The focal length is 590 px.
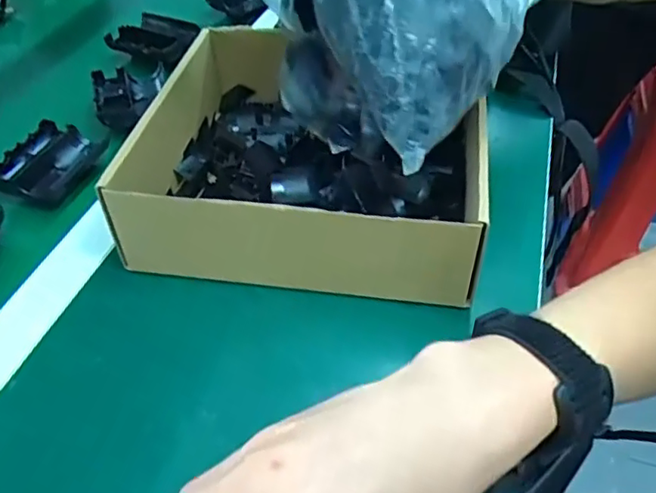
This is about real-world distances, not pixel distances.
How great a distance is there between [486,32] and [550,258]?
34.7 cm

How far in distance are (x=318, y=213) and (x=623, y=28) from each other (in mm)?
604

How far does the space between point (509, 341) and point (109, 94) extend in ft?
1.492

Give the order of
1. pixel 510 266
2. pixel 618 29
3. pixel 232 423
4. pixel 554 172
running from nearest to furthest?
pixel 232 423 < pixel 554 172 < pixel 510 266 < pixel 618 29

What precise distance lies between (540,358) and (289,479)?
11.7 cm

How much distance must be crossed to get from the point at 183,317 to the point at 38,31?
2.072 feet

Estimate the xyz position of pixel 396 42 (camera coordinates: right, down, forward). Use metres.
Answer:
(0.037, -0.110, 0.319)

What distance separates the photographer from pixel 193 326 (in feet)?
1.251

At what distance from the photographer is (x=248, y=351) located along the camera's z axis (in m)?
0.367

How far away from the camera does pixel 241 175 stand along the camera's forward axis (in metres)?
0.446

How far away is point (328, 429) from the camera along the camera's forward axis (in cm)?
22.9

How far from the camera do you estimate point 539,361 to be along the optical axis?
253mm

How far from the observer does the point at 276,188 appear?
426 mm

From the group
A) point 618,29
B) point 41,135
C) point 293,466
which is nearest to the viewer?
point 293,466

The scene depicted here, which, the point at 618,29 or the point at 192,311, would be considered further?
the point at 618,29

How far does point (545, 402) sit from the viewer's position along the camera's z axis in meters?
0.241

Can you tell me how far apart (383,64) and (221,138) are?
0.612 ft

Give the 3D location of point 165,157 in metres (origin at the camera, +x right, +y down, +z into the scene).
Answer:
(-0.124, -0.068, 0.453)

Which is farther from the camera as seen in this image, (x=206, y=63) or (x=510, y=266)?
(x=510, y=266)

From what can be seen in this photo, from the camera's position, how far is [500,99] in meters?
0.545

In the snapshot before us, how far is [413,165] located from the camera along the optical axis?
339 mm

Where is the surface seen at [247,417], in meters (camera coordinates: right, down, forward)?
(-0.046, 0.097, 0.338)

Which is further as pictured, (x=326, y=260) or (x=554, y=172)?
(x=554, y=172)
